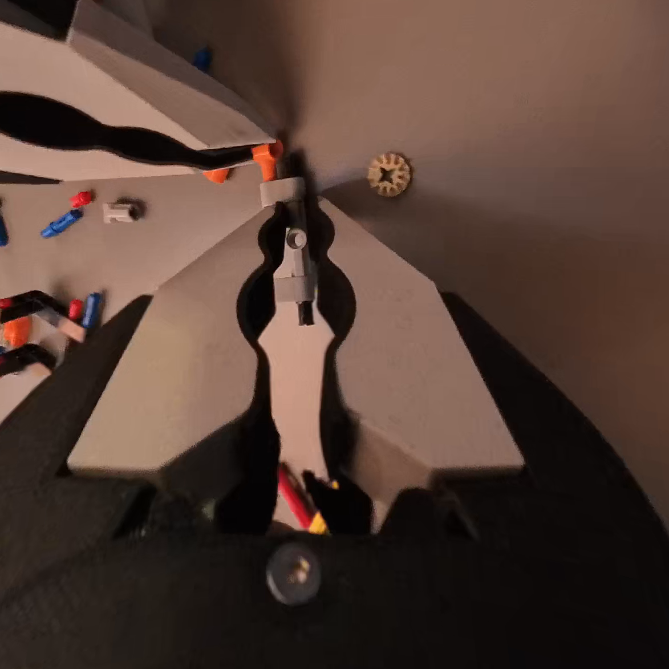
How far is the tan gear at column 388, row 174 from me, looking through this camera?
5.3in
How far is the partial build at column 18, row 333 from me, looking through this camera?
8.7in
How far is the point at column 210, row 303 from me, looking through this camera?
3.6in
